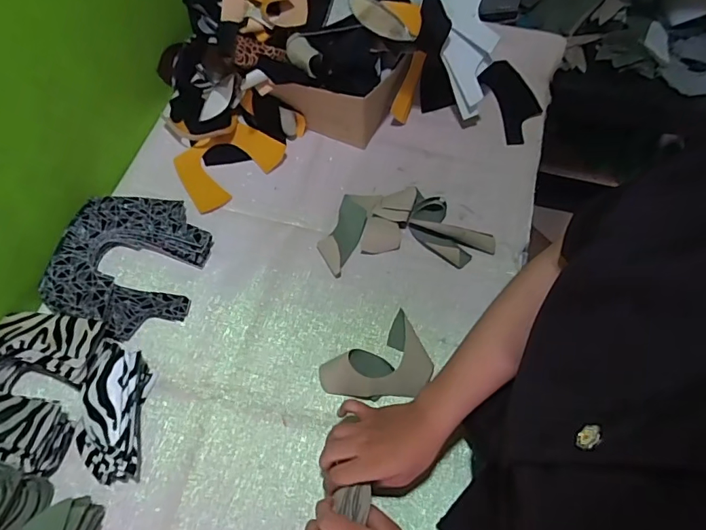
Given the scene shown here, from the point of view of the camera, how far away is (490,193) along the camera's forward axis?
730mm

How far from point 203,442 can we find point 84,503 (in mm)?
128

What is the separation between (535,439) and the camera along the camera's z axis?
287 mm

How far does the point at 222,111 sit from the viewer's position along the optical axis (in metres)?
0.756

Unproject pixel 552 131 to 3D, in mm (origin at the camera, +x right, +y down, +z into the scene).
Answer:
(443, -296, 1079)

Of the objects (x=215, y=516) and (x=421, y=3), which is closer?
(x=215, y=516)

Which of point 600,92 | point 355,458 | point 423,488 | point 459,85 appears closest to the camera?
point 355,458

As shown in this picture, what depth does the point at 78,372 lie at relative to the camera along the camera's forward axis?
563 millimetres

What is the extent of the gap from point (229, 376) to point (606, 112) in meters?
0.946

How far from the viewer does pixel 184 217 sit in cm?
67.8

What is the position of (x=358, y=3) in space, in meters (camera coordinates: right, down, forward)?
(0.008, -0.349, 0.650)

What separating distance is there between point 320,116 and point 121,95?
0.966 feet

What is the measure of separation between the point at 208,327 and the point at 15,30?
401 millimetres

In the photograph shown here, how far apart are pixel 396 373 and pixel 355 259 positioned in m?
0.170

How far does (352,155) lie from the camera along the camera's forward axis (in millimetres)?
762

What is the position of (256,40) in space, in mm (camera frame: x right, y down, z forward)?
(-133, -310, 672)

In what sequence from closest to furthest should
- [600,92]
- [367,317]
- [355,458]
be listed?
[355,458], [367,317], [600,92]

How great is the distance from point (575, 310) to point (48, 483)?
0.575m

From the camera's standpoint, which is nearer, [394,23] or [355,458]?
[355,458]

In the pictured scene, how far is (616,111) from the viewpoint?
1.036 meters

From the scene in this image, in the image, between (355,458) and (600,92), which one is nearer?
(355,458)

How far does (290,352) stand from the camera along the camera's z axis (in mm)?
614

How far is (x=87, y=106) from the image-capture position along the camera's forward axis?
26.50 inches
